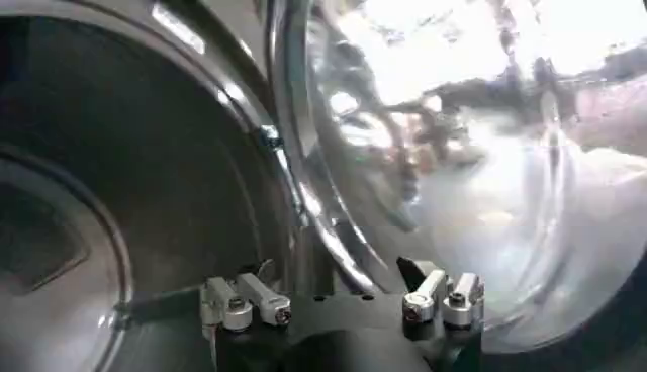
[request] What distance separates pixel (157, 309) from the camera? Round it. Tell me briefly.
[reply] Looks like 76 cm.
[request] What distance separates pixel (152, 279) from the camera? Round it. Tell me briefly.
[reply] Looks like 80 cm.
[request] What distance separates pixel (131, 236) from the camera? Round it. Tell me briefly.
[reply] Looks like 80 cm.
